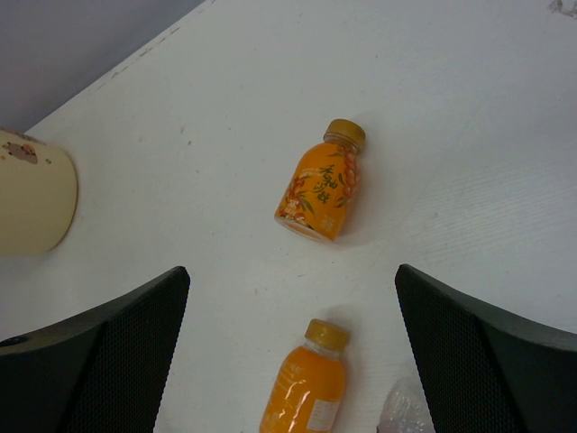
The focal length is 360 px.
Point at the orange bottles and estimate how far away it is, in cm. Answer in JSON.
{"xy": [306, 388], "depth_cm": 31.3}
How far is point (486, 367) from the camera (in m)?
0.078
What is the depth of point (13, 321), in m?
0.670
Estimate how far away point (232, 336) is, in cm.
42.5
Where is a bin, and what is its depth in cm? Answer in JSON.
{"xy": [32, 194], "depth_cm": 54.1}
